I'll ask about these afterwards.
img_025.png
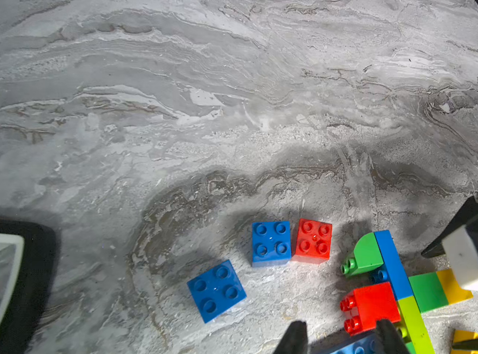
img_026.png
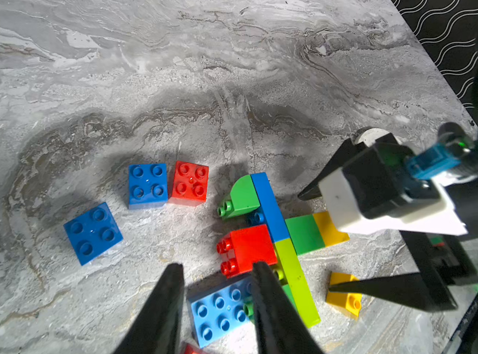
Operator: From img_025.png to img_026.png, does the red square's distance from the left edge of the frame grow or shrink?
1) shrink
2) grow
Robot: 1)
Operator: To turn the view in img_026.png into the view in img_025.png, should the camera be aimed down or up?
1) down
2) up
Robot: 2)
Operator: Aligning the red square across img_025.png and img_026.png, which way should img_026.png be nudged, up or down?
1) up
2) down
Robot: 2)
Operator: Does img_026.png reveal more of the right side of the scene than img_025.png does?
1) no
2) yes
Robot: 2)
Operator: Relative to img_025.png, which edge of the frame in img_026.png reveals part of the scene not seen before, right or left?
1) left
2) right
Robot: 2)
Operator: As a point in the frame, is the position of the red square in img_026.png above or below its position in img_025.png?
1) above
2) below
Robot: 1)
